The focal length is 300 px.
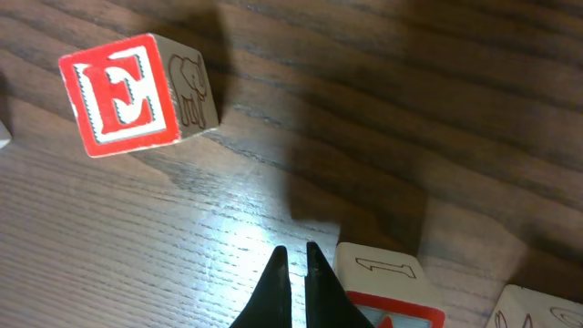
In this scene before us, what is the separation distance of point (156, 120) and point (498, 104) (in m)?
0.107

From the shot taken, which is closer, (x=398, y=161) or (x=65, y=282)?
(x=398, y=161)

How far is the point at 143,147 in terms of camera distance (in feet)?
0.272

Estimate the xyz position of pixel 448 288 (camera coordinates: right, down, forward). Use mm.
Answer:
(60, 47, 110)

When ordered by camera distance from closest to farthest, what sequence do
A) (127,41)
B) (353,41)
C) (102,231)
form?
(127,41) < (353,41) < (102,231)

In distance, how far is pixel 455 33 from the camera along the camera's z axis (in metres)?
0.094

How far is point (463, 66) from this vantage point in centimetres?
9.5

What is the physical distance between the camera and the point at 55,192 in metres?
0.125

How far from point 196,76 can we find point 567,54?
0.384ft

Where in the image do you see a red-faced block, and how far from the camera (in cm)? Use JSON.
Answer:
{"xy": [392, 291], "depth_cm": 8.6}

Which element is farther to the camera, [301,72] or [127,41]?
[301,72]

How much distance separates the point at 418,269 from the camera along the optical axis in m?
0.100

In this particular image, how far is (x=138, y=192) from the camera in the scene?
4.71 inches

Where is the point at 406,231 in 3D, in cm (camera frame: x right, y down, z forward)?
(4.3, 2.5, 10.8)

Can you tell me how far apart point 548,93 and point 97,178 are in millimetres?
167

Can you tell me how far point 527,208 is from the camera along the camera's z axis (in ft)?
0.332

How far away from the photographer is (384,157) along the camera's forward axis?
0.104 metres

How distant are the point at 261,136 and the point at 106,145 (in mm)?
49
